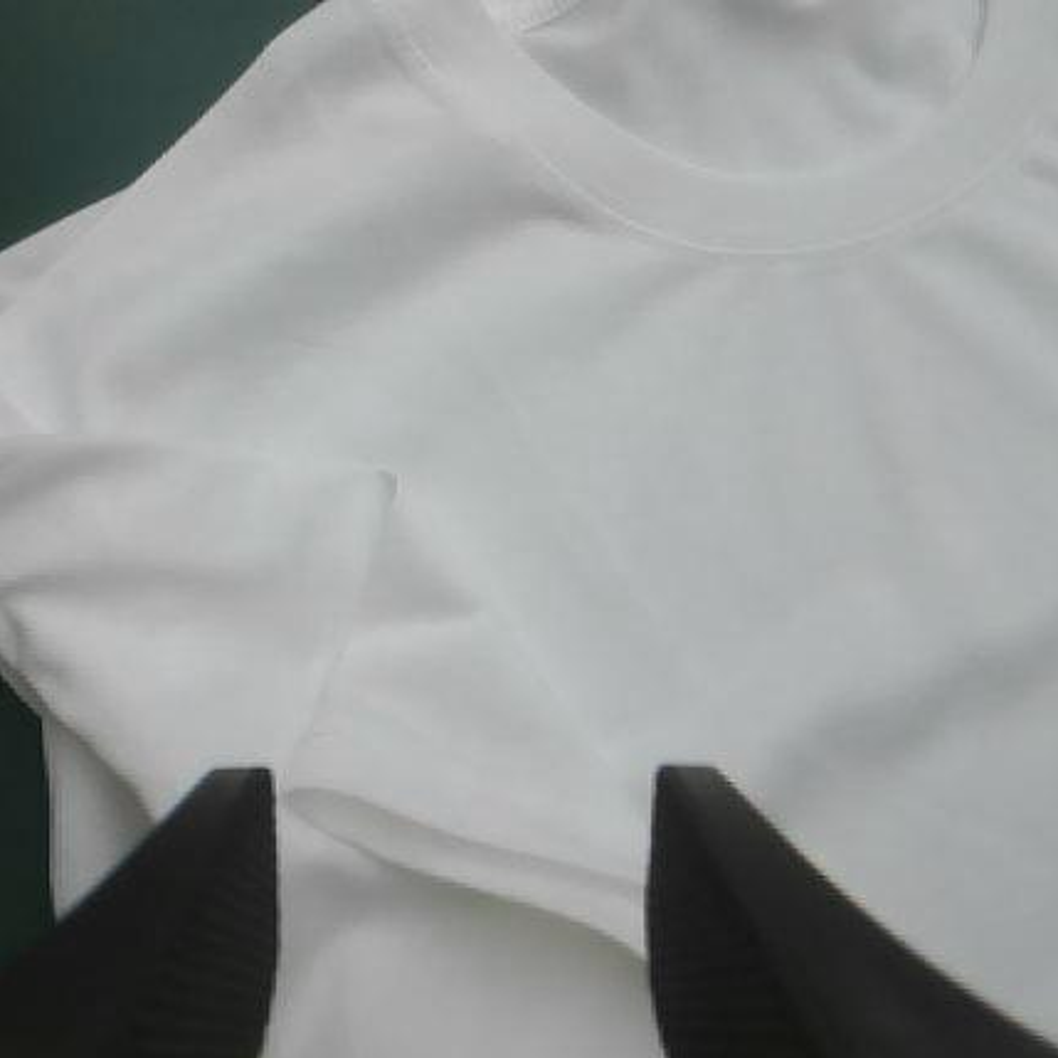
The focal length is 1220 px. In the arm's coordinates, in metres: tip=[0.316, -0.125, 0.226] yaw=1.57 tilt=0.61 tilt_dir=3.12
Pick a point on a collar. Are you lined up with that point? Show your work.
Collar: at (795, 210)
Spot straight below the gripper: (462, 844)
Gap right in the picture ≈ 0.084 m
Gap up in the picture ≈ 0.148 m
Picture right, in the arm's axes = (cos(yaw), sin(yaw)) = (cos(1.57), sin(1.57)) = (0.001, 1.000)
Picture up, in the arm's axes = (-sin(yaw), cos(yaw)) = (-1.000, 0.001)
Move = gap right * picture right + gap up * picture up = 0.084 * (0.001, 1.000) + 0.148 * (-1.000, 0.001) = (-0.148, 0.084) m
Target = tip + move = (0.316, -0.125) + (-0.148, 0.084) = (0.168, -0.041) m
Distance to move = sqrt((-0.148)^2 + 0.084^2) = 0.170 m
Lined up (within 0.02 m)? 0.170 >= 0.02, so no
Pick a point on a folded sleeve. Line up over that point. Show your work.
Folded sleeve: at (151, 595)
Spot straight below the gripper: (462, 844)
Gap right in the picture ≈ -0.067 m
Gap up in the picture ≈ 0.055 m
Picture right, in the arm's axes = (cos(yaw), sin(yaw)) = (cos(1.57), sin(1.57)) = (0.001, 1.000)
Picture up, in the arm's axes = (-sin(yaw), cos(yaw)) = (-1.000, 0.001)
Move = gap right * picture right + gap up * picture up = -0.067 * (0.001, 1.000) + 0.055 * (-1.000, 0.001) = (-0.055, -0.067) m
Target = tip + move = (0.316, -0.125) + (-0.055, -0.067) = (0.261, -0.192) m
Distance to move = sqrt((-0.055)^2 + (-0.067)^2) = 0.087 m
Lined up to begin with (within 0.02 m)? 0.087 >= 0.02, so no
